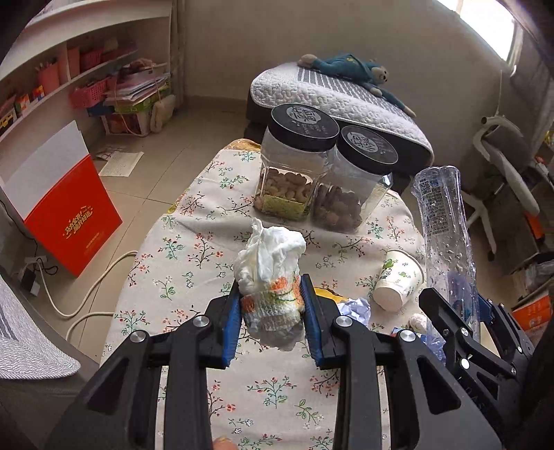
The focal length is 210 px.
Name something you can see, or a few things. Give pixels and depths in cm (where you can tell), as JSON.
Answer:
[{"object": "crumpled paper scrap", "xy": [354, 307], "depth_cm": 23.6}, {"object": "paper cup", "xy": [398, 278], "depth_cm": 26.5}, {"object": "floral tablecloth", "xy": [194, 242], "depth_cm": 30.4}, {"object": "red-and-white board", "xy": [62, 204]}]

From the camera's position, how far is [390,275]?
10.74 inches

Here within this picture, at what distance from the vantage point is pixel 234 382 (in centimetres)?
20.2

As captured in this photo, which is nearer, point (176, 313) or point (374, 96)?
point (176, 313)

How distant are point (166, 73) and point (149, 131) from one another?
33.1 centimetres

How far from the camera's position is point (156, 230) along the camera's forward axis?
30.4 cm

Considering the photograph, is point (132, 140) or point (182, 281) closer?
point (182, 281)

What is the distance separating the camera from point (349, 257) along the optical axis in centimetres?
33.0

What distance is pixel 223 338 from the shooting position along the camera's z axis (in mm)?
72

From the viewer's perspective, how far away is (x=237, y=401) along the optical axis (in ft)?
0.615

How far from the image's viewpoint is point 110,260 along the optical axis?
50.5 cm

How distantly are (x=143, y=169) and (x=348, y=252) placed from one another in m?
0.821

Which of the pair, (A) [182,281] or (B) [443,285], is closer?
(B) [443,285]

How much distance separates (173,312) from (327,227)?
27.0cm

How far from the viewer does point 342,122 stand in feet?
1.561

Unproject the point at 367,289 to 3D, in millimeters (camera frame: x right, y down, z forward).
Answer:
(149, 95, 302)

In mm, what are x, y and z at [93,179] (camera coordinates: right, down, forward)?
(-471, -130, 404)

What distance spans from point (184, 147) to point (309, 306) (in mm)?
948
